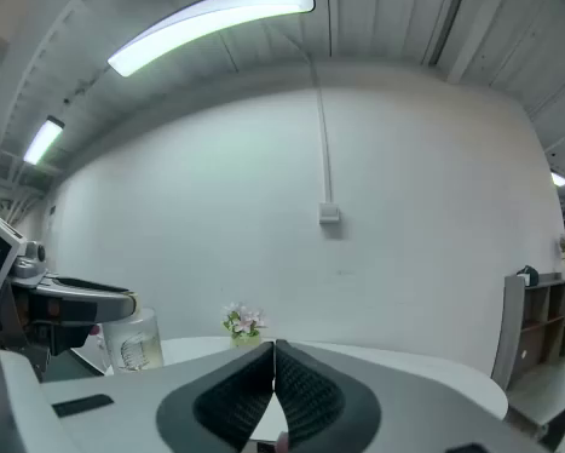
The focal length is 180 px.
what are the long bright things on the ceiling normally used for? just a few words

lighting up the room

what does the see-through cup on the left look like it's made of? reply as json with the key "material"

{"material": "clear glass or plastic"}

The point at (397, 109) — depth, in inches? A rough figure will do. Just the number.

33

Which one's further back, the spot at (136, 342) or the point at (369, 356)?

point at (369, 356)

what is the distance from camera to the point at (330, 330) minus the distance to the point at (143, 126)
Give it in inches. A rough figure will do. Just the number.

-21

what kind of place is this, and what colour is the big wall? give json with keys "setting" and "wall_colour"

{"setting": "indoor room", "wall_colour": "white"}

